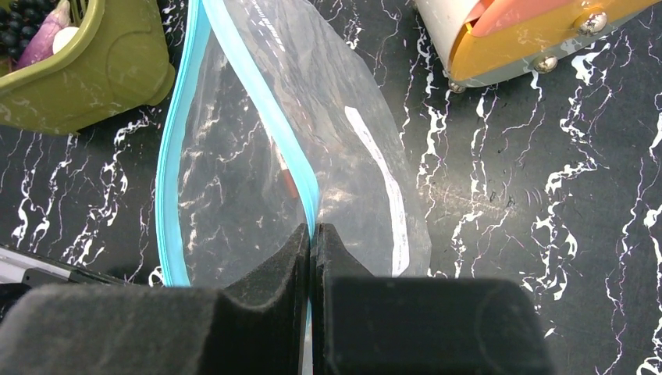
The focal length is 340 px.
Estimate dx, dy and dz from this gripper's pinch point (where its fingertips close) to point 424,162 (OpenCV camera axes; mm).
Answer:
(126, -53, 282)

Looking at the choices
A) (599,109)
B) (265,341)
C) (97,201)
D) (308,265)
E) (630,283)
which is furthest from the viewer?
(97,201)

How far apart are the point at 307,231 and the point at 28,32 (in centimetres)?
61.0

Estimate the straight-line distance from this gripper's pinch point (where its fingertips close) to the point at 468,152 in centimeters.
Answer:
33.4

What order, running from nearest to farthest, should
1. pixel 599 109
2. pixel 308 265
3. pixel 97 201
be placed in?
pixel 308 265 < pixel 599 109 < pixel 97 201

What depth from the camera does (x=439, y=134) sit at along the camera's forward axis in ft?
1.417

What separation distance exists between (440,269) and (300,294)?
0.341m

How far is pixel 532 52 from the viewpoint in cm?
32.7

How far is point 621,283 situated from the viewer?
377 mm

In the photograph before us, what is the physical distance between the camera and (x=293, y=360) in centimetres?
8.7

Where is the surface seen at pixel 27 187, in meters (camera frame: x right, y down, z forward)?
(-0.483, -0.006, 0.533)

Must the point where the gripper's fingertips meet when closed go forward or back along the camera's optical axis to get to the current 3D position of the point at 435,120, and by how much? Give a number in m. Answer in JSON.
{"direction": "forward", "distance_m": 0.285}

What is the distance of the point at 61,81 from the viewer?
37.7 cm

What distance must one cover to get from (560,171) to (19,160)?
0.791 m

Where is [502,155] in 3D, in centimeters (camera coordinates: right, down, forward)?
(21.1, -4.4, 41.6)

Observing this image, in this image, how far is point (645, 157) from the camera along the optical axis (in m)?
0.388

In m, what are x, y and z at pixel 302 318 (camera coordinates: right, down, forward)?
(-0.010, 0.042, 0.111)

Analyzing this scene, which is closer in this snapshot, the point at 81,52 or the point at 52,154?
the point at 81,52

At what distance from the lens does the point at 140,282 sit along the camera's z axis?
0.478 m

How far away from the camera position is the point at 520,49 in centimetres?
30.9

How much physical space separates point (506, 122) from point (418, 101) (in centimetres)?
11.0

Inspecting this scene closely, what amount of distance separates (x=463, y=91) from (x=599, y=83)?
0.159 metres

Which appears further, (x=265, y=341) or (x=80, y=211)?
(x=80, y=211)

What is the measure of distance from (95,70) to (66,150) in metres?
0.220

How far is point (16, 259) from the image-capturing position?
0.515 metres

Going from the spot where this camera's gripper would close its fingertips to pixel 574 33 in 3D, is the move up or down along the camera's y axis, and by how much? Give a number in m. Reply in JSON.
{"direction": "up", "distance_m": 0.163}

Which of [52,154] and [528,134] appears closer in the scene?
[528,134]
